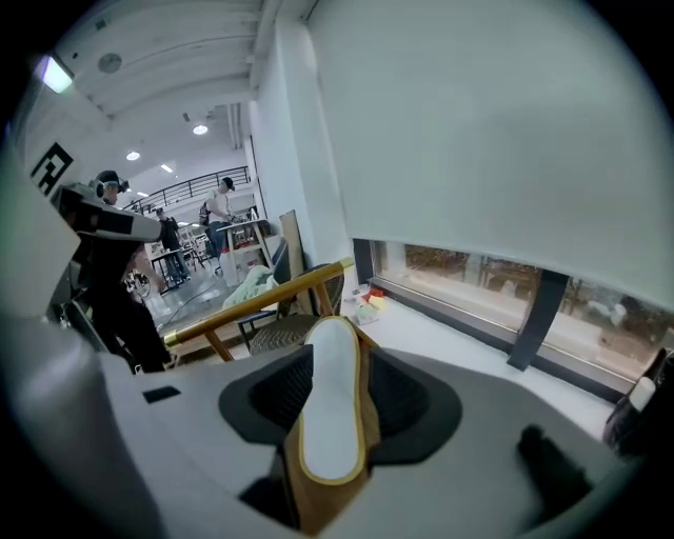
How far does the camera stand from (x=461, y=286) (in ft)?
2.202

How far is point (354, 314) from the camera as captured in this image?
0.817 m

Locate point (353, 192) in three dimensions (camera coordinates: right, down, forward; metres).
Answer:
(0.063, -0.388, 0.754)

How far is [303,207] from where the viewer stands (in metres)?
0.852

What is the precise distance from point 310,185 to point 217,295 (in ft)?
10.122

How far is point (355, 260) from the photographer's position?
1018mm

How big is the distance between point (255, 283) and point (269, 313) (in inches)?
9.10

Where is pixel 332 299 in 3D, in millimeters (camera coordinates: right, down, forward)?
(-29, 103, 526)

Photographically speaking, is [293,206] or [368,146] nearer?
[368,146]

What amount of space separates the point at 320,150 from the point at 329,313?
87.4 cm

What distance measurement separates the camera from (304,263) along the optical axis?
1.267 metres

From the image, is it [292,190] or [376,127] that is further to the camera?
[292,190]

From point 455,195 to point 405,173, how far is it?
0.620 feet

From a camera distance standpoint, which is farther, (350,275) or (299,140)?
(350,275)

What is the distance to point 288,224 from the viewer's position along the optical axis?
1.331m

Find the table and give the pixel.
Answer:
[317, 511]

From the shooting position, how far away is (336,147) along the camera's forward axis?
2.407 ft

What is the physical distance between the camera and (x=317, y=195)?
818 mm
